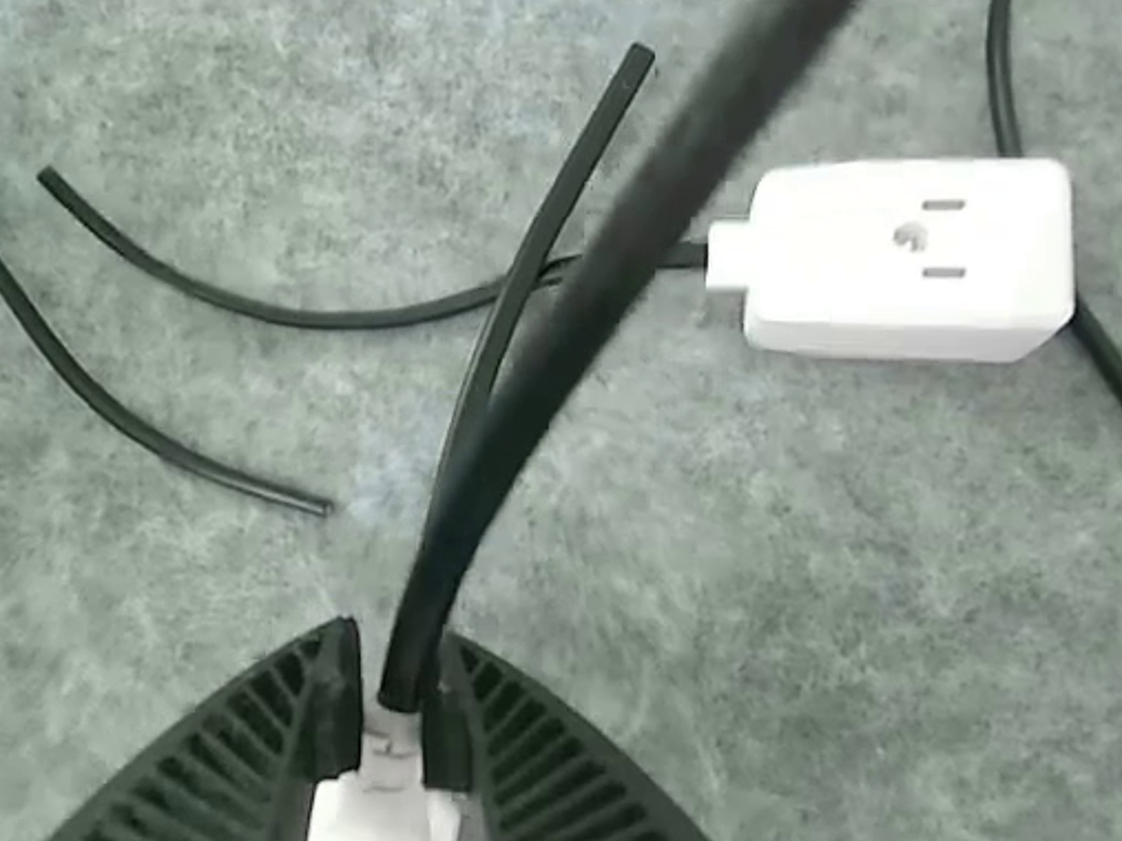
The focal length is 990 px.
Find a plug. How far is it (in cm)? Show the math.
Position in the image: (864, 257)
Opposite edges: (890, 162), (890, 357)
Size in the image = 357 - 162 = 195 px
Real size ≈ 3.3 cm
Depth = focal length · real size / size in the image = 990 · 3.3 / 195 = 16.8 cm
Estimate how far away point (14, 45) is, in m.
0.21
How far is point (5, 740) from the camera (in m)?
0.18
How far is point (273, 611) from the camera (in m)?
0.18
